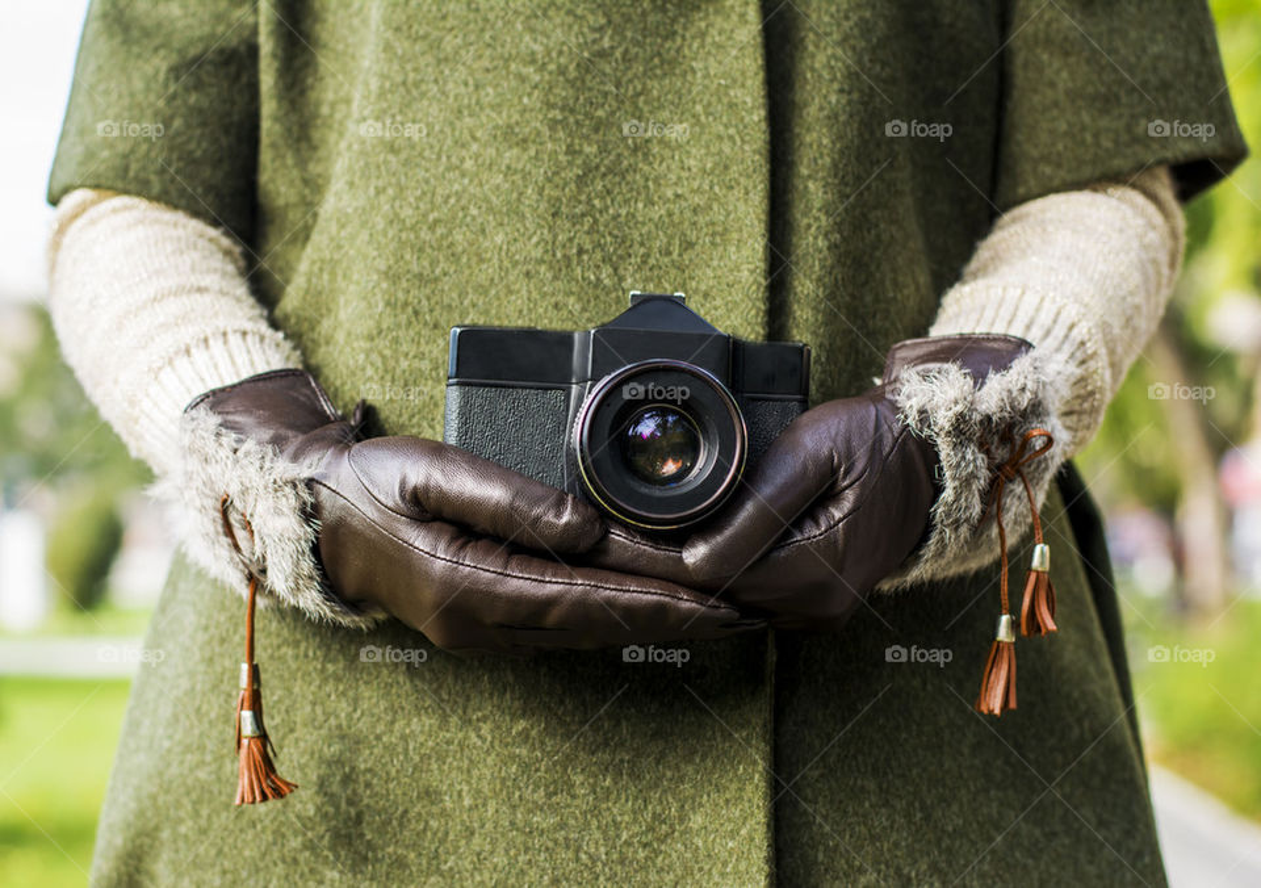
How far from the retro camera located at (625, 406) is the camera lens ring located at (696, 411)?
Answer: Around 26 mm
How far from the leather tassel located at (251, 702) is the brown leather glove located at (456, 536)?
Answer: Around 112 mm
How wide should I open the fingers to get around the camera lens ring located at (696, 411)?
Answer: Around 62 mm
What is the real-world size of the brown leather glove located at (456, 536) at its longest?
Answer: Around 221 mm
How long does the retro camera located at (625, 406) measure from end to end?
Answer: Around 135 mm
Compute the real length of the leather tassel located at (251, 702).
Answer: Around 120 mm
